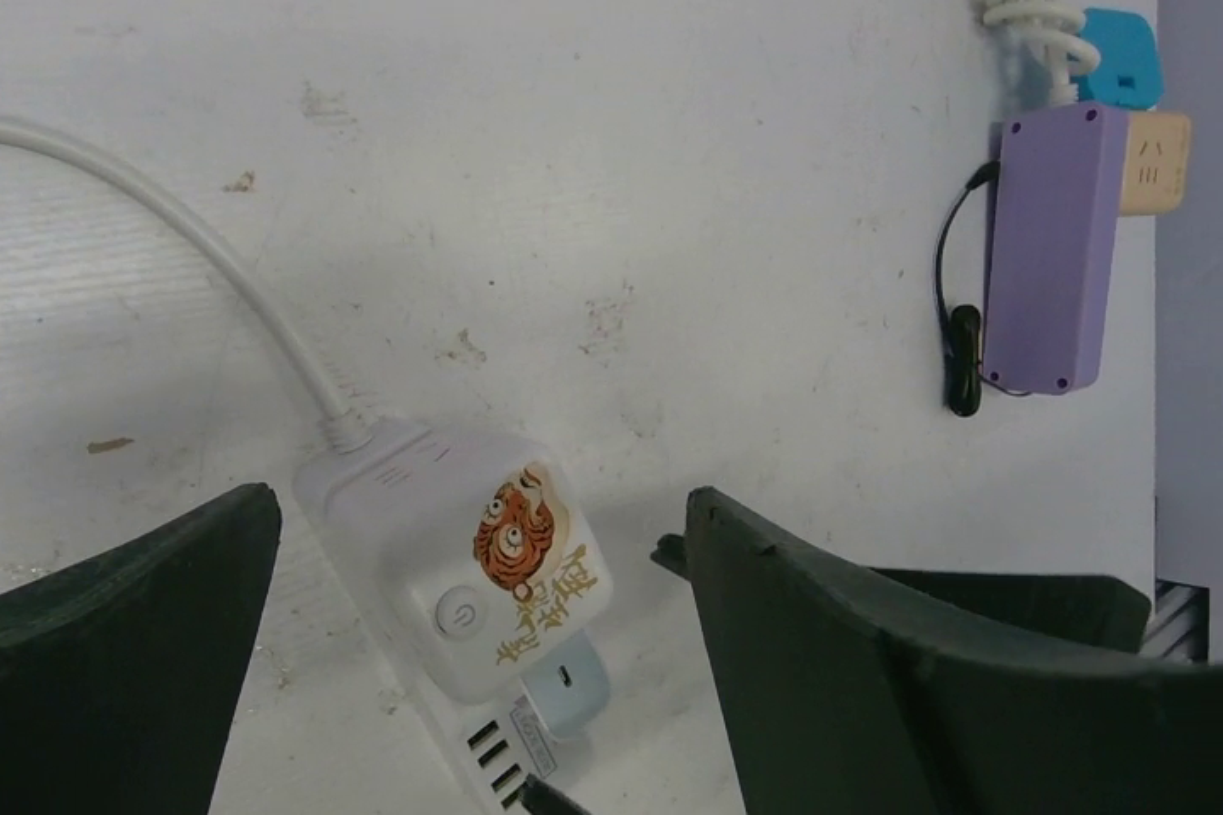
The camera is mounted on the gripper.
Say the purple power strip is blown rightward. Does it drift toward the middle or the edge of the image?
the edge
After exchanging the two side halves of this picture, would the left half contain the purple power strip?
yes
